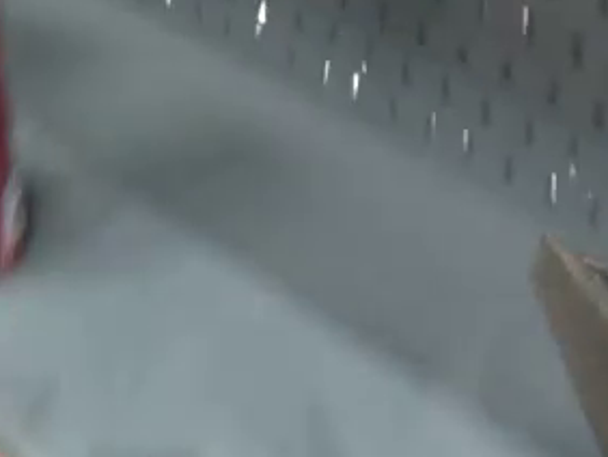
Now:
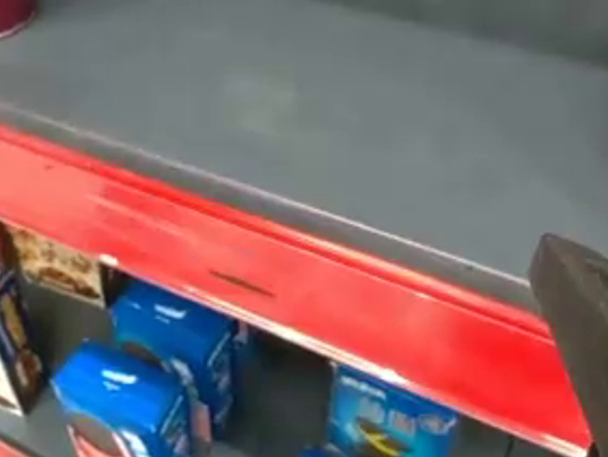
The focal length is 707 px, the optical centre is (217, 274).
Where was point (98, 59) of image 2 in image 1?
[68, 348]
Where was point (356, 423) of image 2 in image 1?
out of view
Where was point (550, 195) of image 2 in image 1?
out of view
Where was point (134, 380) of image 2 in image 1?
out of view
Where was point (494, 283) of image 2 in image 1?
out of view
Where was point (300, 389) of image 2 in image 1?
out of view
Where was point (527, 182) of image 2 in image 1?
out of view
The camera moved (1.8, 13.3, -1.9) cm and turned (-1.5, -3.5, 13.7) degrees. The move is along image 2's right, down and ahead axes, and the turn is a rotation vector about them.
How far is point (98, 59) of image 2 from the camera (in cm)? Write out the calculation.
Same point in image 1: (68, 348)
Lens distortion: small
Corrected for the turn = (68, 348) rotated by (1.5, 3.5, -13.7) degrees = (132, 356)
Disparity in y = 356 - 59 = 297 px
Pixels from centre = 356 - 274 = 82 px
Depth = (focal length * move down - pixels from centre * move ahead) / disparity = (707 * 13.3 - 82 * (-1.9)) / 297 = (9403.1 - (-155.8)) / 297 = 9558.9 / 297 = 32.2 cm
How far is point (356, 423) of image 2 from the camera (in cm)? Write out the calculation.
Same point in image 1: out of view, so can't triangulate
Estimated depth ~ 56.0 cm
